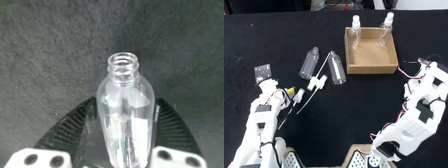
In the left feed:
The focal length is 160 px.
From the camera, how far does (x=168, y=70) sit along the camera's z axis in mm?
118

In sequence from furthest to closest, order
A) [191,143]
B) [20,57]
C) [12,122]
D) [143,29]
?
[12,122], [20,57], [143,29], [191,143]

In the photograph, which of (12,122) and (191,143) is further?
(12,122)

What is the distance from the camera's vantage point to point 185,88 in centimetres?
12.6

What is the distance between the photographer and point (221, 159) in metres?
0.18

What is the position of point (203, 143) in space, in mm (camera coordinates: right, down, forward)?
(96, 63, 165)

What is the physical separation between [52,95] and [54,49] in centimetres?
5.0

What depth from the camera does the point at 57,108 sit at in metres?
0.16

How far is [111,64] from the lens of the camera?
0.11 meters

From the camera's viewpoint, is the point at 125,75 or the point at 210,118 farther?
the point at 210,118

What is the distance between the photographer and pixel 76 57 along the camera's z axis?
12.3 cm

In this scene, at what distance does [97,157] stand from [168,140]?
0.15 metres

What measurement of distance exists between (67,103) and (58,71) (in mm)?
37

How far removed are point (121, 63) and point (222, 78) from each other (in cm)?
7.6

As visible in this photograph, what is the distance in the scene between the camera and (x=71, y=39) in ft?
0.37

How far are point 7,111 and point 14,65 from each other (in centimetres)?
7.1

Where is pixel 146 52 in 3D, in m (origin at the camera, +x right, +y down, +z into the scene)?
(0.026, -0.021, 0.112)

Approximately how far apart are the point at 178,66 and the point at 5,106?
0.17 m

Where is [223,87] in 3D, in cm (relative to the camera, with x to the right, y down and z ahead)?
(8.6, 0.4, 12.1)

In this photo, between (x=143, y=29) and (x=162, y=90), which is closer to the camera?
(x=143, y=29)

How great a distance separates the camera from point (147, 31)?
0.338ft

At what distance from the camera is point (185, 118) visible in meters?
0.15

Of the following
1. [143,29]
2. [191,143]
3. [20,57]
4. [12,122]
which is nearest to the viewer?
[191,143]
